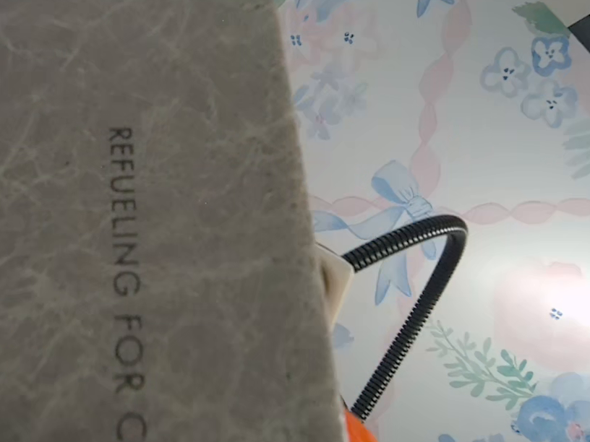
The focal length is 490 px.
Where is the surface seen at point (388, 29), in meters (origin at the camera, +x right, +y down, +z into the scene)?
(0.130, -0.272, 0.803)

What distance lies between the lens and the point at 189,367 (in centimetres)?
7.7

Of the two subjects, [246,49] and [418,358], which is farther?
[418,358]

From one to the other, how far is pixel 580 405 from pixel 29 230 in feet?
2.858

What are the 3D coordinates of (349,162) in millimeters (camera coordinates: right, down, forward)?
(72, -83, 792)

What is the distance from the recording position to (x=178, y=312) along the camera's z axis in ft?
0.260

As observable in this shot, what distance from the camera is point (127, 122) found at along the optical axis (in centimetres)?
8.9

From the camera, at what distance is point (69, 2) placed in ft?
0.311

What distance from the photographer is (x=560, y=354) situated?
2.667 feet

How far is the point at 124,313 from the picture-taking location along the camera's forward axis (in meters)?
0.076

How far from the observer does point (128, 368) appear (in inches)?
2.89

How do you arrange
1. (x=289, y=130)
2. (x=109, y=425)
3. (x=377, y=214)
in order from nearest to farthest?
(x=109, y=425) < (x=289, y=130) < (x=377, y=214)

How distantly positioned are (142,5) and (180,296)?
61mm

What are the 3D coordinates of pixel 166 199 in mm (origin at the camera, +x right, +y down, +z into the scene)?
(-23, -3, 86)

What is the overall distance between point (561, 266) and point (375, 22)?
40.6 cm

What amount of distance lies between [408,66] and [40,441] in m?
0.802

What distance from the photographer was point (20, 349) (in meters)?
0.069

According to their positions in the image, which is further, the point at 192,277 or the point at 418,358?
the point at 418,358

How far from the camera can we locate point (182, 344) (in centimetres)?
7.8

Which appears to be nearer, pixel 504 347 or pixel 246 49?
pixel 246 49

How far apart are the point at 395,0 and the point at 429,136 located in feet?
0.660

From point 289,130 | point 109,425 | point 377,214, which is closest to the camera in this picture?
point 109,425

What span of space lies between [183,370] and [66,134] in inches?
1.81
